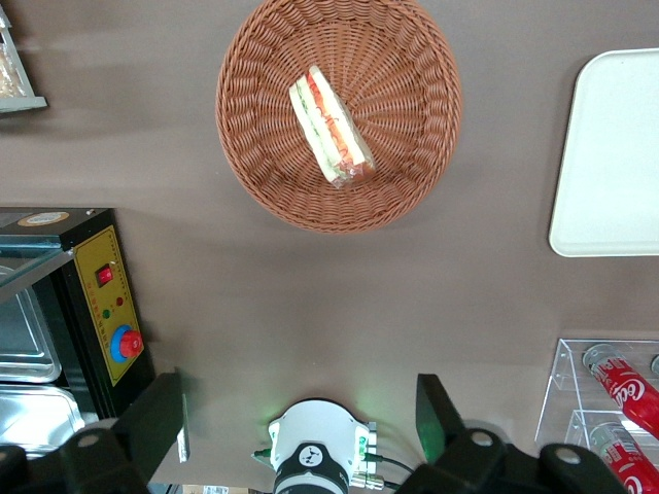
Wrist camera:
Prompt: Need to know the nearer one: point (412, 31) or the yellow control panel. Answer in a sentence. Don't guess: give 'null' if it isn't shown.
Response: That would be point (412, 31).

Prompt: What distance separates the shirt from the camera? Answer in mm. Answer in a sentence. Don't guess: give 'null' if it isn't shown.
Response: null

